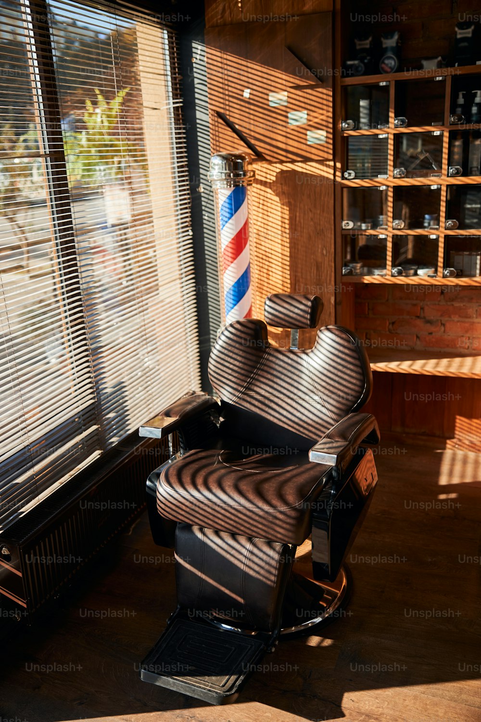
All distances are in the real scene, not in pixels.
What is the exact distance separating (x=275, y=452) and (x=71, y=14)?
1.96 m

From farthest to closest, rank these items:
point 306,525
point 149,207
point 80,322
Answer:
point 149,207 > point 80,322 > point 306,525

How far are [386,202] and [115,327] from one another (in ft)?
4.87

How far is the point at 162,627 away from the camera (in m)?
2.33

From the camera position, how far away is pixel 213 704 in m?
1.99

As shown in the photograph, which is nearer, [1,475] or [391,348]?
[1,475]

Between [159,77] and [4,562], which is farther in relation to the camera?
[159,77]

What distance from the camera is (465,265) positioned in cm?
313

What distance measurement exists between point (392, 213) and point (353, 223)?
0.66ft

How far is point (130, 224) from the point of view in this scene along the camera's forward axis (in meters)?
3.04

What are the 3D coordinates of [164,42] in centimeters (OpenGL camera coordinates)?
(-40, 167, -330)

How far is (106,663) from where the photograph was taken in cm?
219

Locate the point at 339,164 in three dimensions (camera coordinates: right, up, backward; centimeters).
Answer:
(50, 99, -316)

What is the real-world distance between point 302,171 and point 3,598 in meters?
2.35

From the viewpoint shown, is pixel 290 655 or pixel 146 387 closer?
pixel 290 655

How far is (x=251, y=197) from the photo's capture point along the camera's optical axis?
336 cm

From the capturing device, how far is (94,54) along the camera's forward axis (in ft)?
8.91

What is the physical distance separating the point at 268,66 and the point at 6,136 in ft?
4.82

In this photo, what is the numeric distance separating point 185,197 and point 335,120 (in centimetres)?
96

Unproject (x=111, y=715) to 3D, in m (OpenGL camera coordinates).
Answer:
(-0.40, -1.12, -1.98)

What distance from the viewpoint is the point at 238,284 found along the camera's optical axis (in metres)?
3.22

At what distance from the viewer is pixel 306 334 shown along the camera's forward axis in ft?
11.2

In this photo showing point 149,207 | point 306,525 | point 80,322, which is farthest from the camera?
point 149,207
